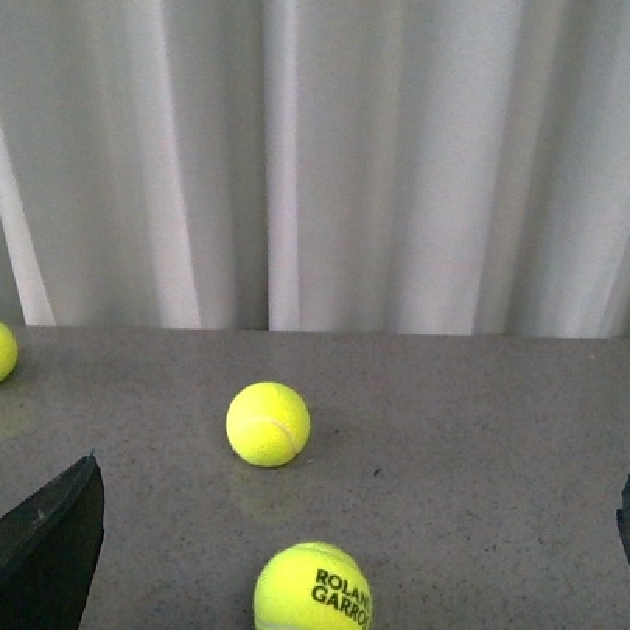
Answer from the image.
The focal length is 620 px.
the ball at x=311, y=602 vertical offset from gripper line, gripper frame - Down by 8.6in
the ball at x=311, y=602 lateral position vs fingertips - Left by 0.1in
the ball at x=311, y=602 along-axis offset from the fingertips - 5.5in
